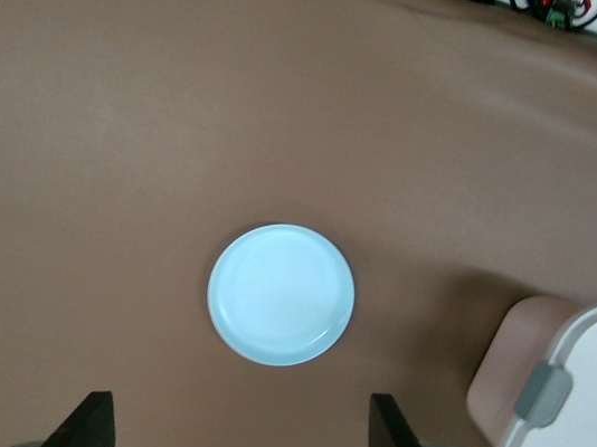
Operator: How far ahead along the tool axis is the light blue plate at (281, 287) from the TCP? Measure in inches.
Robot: Roughly 15.9 inches
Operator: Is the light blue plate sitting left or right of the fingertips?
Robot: Right
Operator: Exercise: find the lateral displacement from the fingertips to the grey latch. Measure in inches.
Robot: Right by 11.5 inches
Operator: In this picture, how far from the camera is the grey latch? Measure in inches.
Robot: Roughly 16.9 inches
